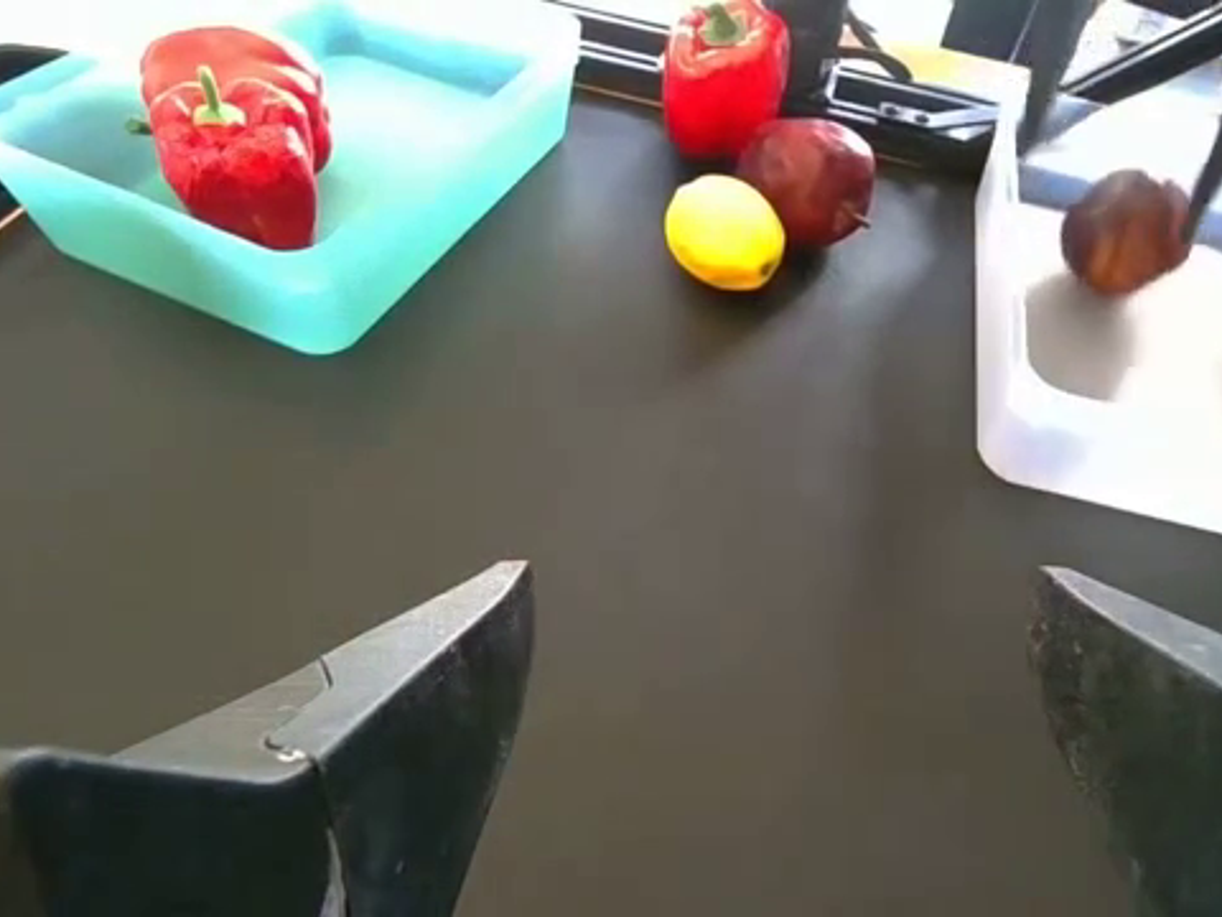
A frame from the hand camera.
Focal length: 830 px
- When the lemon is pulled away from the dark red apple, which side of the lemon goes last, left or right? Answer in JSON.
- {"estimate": "right"}
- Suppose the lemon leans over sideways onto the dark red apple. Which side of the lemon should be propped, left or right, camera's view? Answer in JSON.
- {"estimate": "right"}
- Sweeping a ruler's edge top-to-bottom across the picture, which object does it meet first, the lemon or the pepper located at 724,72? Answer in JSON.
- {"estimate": "the pepper"}
